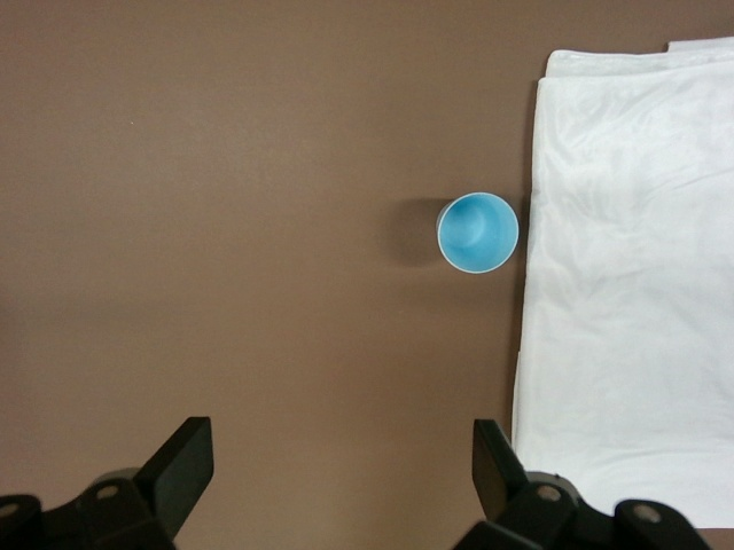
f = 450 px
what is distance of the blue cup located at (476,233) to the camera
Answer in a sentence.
Relative to the camera, the blue cup located at (476,233) sits at a depth of 49.7 cm.
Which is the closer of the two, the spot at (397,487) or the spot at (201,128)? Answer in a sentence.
Weighing the spot at (397,487) against the spot at (201,128) for camera distance, the nearer is the spot at (201,128).
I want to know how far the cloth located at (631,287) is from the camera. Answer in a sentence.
The cloth located at (631,287) lies at roughly 50.6 cm from the camera.
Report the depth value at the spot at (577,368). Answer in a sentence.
The image puts the spot at (577,368) at a depth of 52.5 cm.
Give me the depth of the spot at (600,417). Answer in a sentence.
The image puts the spot at (600,417) at a depth of 53.6 cm.
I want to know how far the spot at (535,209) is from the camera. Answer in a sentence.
The spot at (535,209) lies at roughly 48.5 cm from the camera.
